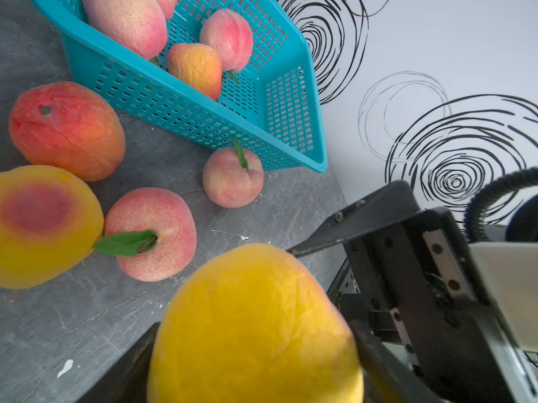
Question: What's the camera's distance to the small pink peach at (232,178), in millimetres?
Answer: Its depth is about 261 millimetres.

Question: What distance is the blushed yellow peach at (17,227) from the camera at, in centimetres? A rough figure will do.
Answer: That's 13 centimetres.

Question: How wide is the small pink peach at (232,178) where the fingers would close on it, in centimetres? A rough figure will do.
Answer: About 8 centimetres across.

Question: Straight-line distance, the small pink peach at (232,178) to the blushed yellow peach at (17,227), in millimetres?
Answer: It's about 177 millimetres.

